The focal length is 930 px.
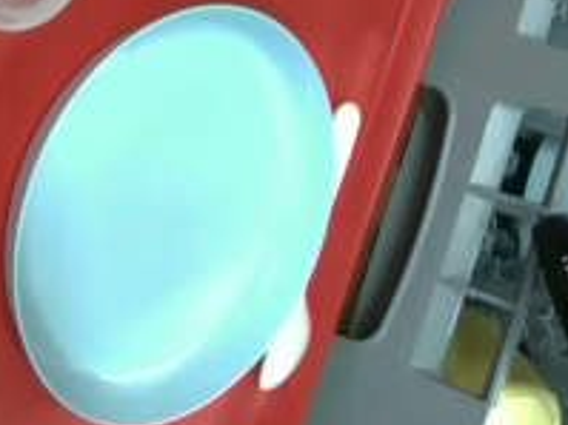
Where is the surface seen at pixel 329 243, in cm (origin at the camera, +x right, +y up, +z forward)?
(2.4, -1.6, 50.0)

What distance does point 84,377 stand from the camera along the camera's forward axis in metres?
0.395

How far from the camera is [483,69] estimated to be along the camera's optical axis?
51.1cm

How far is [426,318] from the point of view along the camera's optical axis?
0.506 m

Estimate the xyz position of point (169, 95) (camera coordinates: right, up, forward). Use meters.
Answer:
(-0.048, 0.050, 0.387)

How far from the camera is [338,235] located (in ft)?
1.646

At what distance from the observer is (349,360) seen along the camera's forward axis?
523 mm

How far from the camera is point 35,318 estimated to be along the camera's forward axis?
1.199 feet

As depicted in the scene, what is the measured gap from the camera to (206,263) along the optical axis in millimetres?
434

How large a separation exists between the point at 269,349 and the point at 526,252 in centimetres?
14.3

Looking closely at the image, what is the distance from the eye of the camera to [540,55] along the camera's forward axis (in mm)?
494

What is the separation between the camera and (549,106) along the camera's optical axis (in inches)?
19.18

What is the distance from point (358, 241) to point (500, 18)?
0.147 meters

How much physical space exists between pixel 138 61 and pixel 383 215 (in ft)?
0.669

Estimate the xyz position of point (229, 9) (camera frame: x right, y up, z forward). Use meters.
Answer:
(-0.023, 0.084, 0.378)
